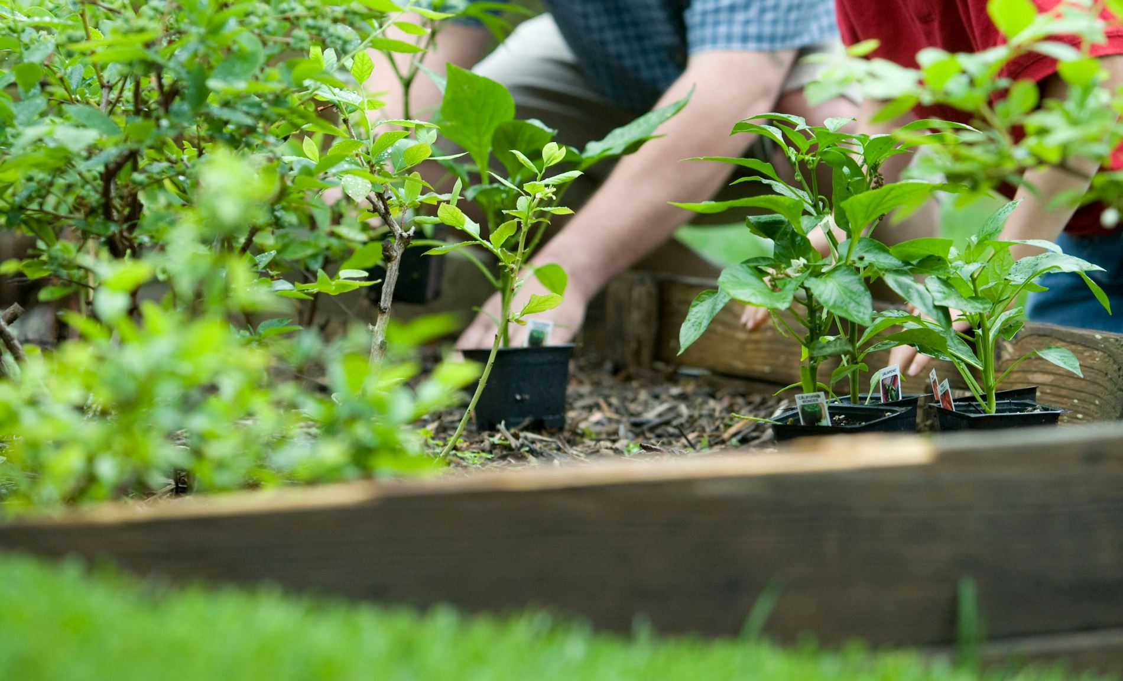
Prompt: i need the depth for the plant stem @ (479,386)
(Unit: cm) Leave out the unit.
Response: 119.0

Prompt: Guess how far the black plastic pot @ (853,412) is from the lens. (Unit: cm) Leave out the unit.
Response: 123.4

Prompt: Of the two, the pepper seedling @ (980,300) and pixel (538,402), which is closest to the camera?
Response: pepper seedling @ (980,300)

